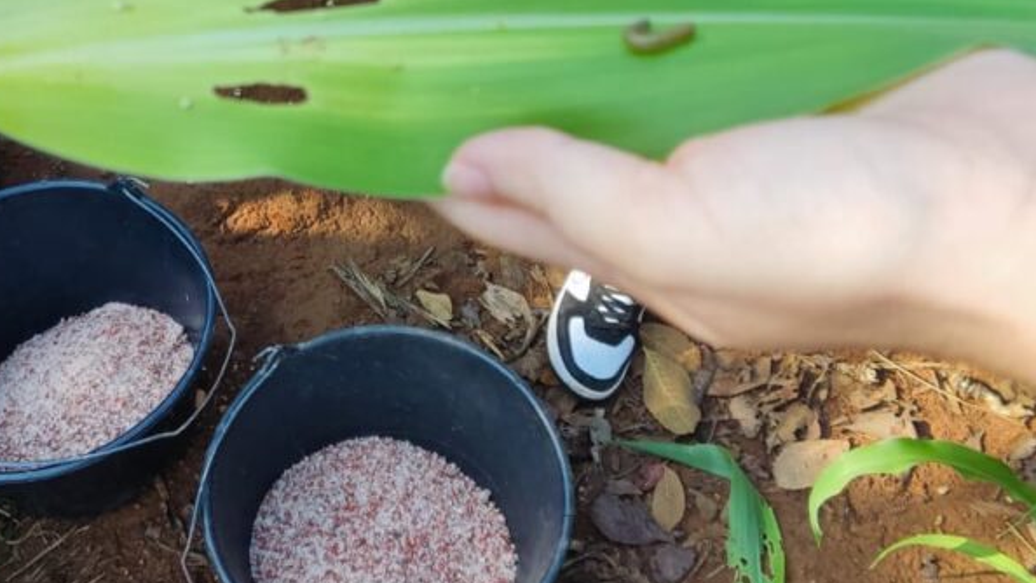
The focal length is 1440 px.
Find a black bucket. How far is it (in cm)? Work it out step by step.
Location: (408, 412)
Edges: (213, 444), (571, 480)
Apparent span = √((571 − 213)² + (480 − 444)²) = 360 px
Actual span ≈ 30.2 cm
Depth = focal length × actual span ÷ apparent span = 1440 × 30.2 ÷ 360 = 120.8 cm
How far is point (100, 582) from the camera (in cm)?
123.6
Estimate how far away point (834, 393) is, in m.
1.298
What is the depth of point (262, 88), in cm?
64.9
